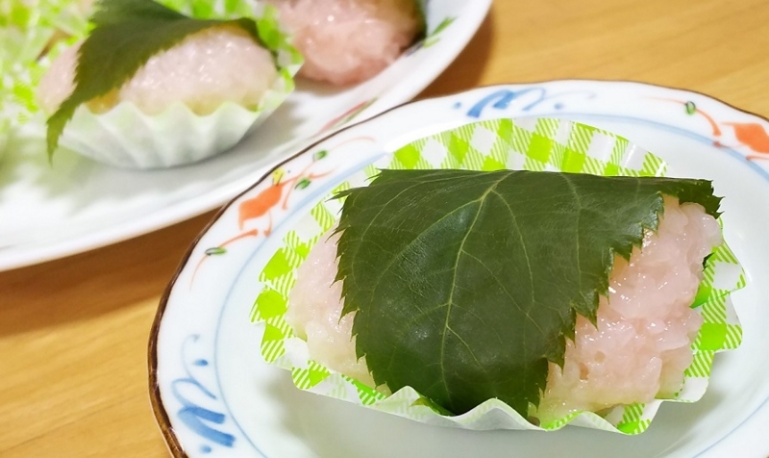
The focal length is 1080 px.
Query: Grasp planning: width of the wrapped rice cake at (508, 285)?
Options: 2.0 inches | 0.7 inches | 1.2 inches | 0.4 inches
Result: 2.0 inches
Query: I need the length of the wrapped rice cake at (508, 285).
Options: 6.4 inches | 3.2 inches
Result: 3.2 inches
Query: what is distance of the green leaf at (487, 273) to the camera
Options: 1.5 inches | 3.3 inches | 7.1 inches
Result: 7.1 inches
